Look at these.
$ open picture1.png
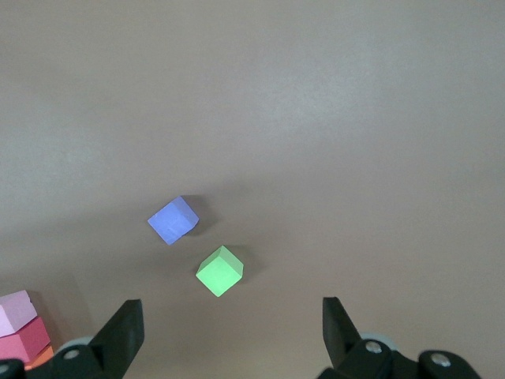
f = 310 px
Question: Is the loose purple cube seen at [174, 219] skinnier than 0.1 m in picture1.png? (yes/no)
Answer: yes

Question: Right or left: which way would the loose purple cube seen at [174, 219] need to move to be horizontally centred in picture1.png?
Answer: right

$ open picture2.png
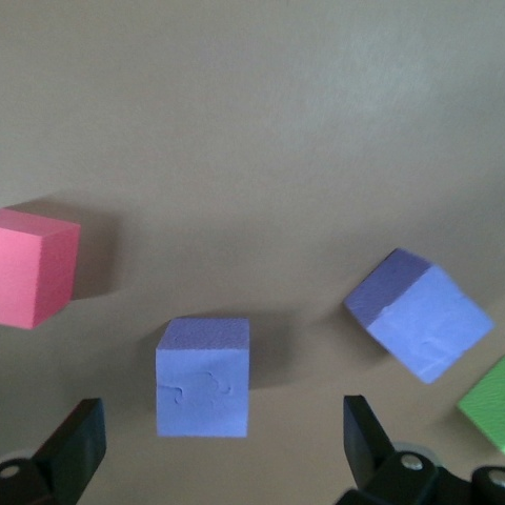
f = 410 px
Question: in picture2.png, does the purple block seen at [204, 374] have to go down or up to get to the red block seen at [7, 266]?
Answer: up

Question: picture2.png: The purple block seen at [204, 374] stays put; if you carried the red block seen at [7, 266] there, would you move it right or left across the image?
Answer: right

